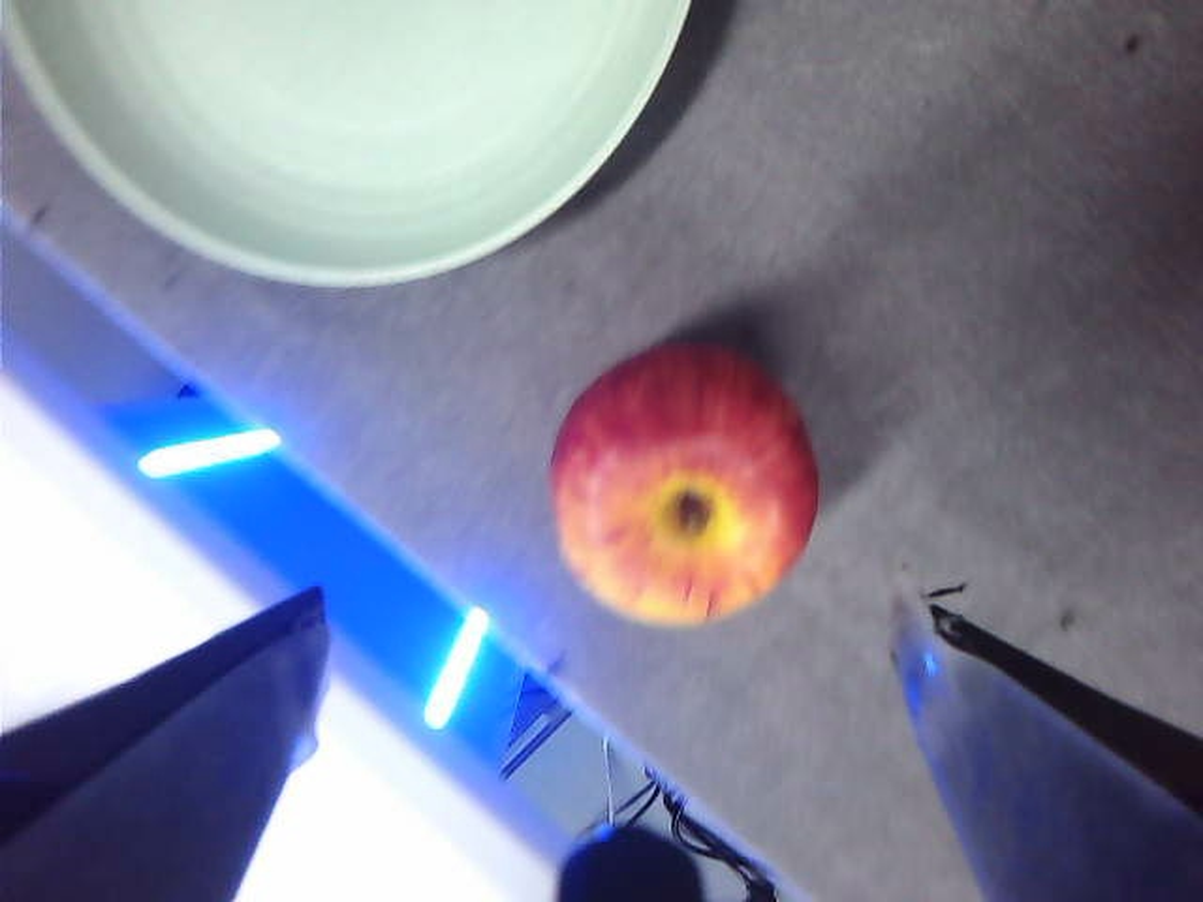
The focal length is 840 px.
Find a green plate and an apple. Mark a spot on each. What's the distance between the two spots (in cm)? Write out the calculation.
Green plate: at (359, 132), depth ≈ 25.3 cm
Apple: at (687, 480), depth ≈ 20.7 cm
Offset in the image plane ≈ 13.8 cm
Depth offset = 25.3 − 20.7 = 4.6 cm
Straight-line distance = √(offset in the image plane² + depth offset²) = √(13.8² + 4.6²) = 14.5 cm
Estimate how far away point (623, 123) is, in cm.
22.9
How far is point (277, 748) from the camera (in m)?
0.094
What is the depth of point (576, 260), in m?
0.261
